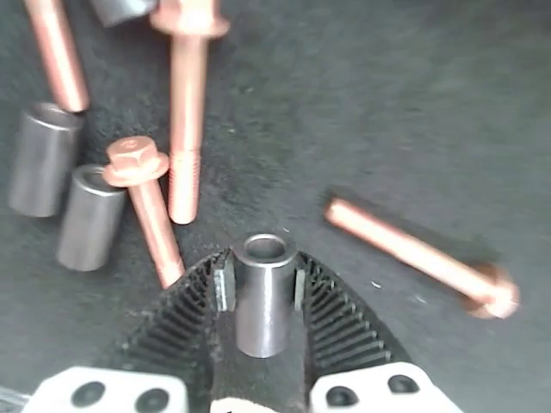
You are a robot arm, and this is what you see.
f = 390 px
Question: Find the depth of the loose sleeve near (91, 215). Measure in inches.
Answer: 5.4 inches

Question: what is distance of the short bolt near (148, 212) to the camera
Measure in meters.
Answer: 0.142 meters

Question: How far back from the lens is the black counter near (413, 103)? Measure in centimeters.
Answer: 13.4 centimeters

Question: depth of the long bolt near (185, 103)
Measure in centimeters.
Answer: 12.4 centimeters

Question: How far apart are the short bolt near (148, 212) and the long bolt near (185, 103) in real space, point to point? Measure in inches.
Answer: 1.7 inches

